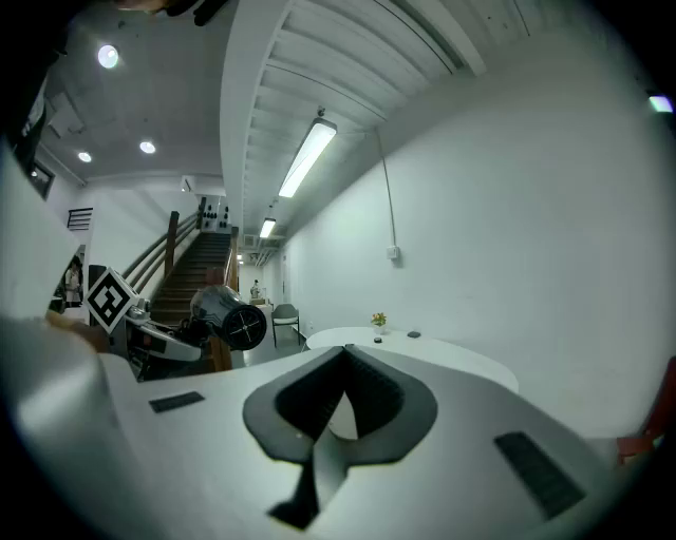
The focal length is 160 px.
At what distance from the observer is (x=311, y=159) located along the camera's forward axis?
1254mm

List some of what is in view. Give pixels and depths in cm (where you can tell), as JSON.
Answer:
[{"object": "hair dryer", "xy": [227, 316]}, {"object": "point", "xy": [343, 357], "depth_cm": 9.8}]

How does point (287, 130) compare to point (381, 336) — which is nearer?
point (381, 336)

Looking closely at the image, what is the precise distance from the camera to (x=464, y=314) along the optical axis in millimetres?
724

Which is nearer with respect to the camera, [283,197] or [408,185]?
[408,185]

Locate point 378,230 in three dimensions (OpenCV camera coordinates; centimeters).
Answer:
(31.7, -31.5, 129.3)

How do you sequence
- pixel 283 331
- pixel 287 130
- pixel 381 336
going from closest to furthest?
pixel 381 336
pixel 287 130
pixel 283 331

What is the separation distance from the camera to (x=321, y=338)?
1078mm

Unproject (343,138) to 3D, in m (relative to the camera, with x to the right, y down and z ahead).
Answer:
(0.034, -1.361, 1.408)

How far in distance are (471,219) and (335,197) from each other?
1.560 metres

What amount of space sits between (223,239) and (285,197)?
3.290 m

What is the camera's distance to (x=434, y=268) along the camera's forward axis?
89.0 centimetres

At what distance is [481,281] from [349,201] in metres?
1.404

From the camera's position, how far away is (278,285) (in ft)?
14.822

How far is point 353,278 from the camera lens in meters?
1.580

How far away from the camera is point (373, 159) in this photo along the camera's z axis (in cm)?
132.6

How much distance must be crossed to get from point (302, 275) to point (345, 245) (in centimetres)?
139.6

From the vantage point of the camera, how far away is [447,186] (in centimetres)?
79.5
